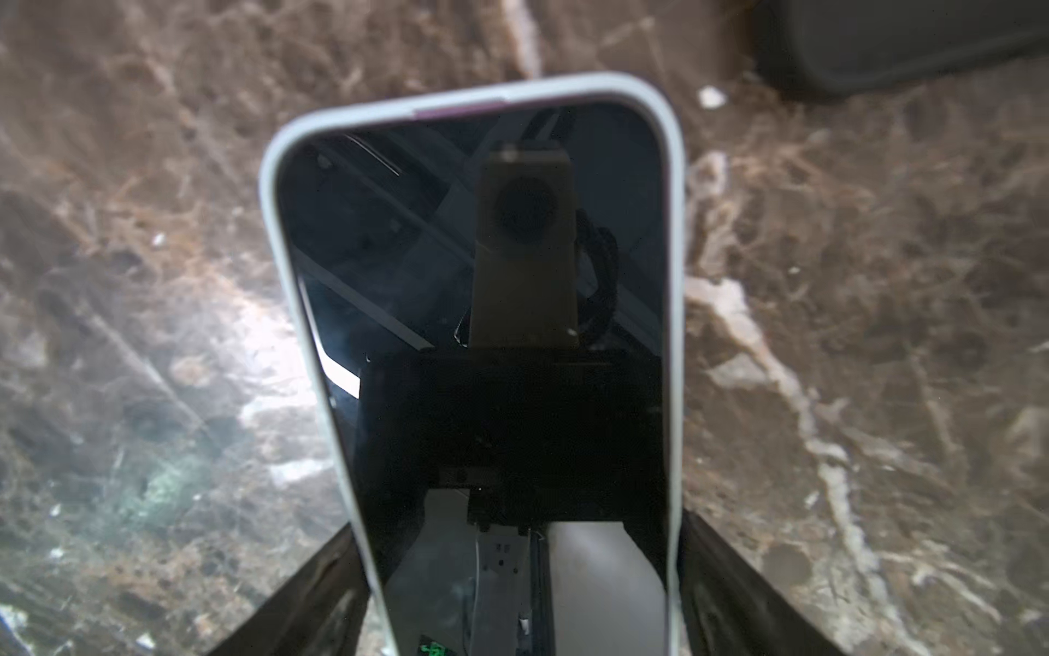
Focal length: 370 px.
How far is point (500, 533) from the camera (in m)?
0.086
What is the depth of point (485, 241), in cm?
7.6
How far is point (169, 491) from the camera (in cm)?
9.2
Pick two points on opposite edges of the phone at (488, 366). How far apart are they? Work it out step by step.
Physical size ≈ 8.5 cm
Endpoints: (308, 369), (682, 363)
Size in the image = √((682 - 308)² + (369 - 363)²) = 374 px
